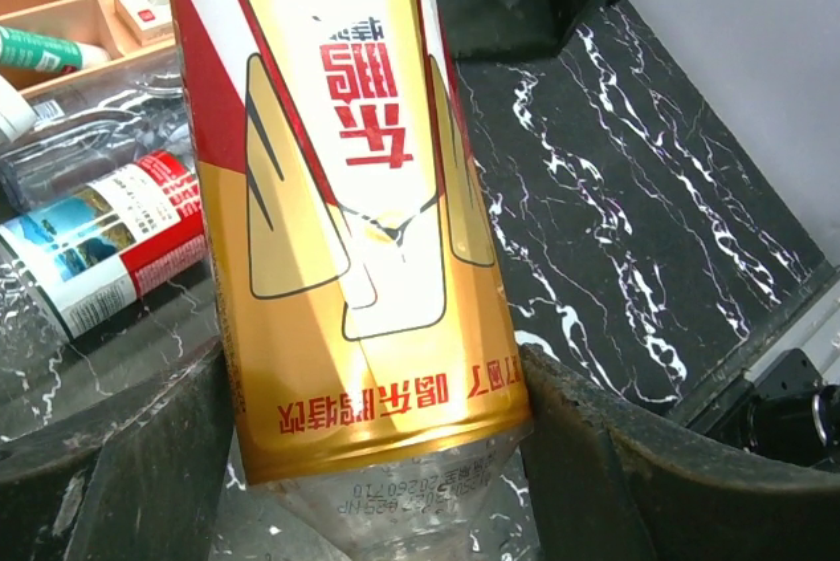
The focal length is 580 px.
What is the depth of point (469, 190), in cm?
12.8
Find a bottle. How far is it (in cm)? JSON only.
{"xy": [379, 387], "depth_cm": 11.0}
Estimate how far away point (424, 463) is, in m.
0.111
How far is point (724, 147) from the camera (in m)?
0.583
